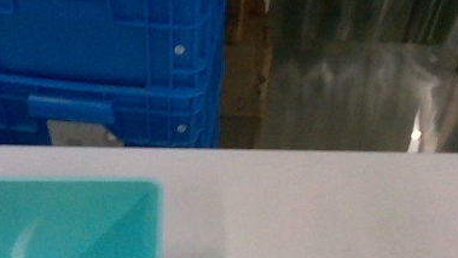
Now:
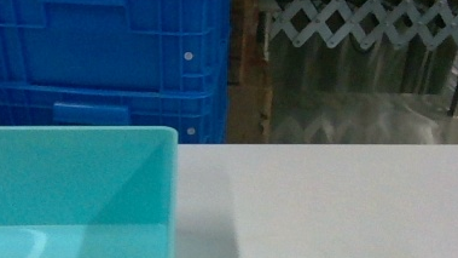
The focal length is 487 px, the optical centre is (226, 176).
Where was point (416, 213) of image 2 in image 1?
[422, 252]
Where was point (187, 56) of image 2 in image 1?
[178, 49]
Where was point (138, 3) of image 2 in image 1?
out of view
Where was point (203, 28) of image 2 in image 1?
[197, 20]
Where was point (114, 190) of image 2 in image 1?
[92, 241]
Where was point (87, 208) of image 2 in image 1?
[63, 257]
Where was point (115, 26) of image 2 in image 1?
[94, 14]
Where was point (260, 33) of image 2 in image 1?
out of view
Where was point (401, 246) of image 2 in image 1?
out of view
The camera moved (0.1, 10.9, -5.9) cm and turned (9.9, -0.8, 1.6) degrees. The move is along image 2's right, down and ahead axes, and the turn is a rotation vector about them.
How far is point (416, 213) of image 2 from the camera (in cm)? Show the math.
In image 1: (422, 252)
Lens distortion: small
With the camera's turn undone = (422, 252) rotated by (-9.9, 0.8, -1.6) degrees = (442, 336)
Parallax in y = 336 - 213 = 123 px
Pixels from centre = 336 - 176 = 160 px
Depth = (focal length * move down - pixels from centre * move ahead) / parallax = (487 * 10.9 - 160 * (-5.9)) / 123 = (5308.3 - (-944)) / 123 = 6252.3 / 123 = 50.8 cm
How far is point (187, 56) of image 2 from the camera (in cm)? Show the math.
In image 1: (178, 49)
Lens distortion: small
With the camera's turn undone = (178, 49) rotated by (-9.9, 0.8, -1.6) degrees = (184, 137)
Parallax in y = 137 - 56 = 81 px
Pixels from centre = 137 - 176 = -39 px
Depth = (focal length * move down - pixels from centre * move ahead) / parallax = (487 * 10.9 - (-39) * (-5.9)) / 81 = (5308.3 - 230.1) / 81 = 5078.2 / 81 = 62.7 cm
